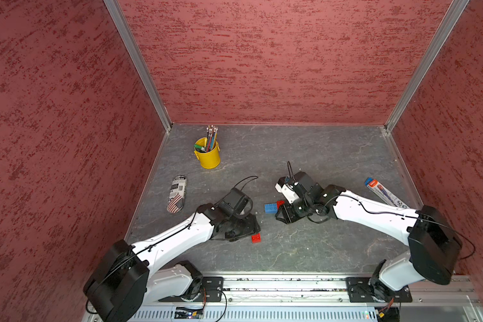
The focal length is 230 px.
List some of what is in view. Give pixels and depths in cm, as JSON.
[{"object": "perforated cable duct", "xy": [222, 315], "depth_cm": 70.0}, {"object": "yellow pencil cup", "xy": [211, 159], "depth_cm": 103.6}, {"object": "coloured pencils in cup", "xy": [212, 130], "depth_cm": 97.0}]
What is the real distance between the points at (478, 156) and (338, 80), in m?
0.576
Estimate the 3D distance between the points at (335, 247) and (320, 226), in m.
0.090
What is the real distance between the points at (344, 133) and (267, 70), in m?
0.520
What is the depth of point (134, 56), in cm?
93.8
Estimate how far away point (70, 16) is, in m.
0.650
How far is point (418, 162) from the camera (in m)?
1.039
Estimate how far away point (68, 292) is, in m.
0.656
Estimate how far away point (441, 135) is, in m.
0.910
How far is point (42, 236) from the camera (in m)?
0.573
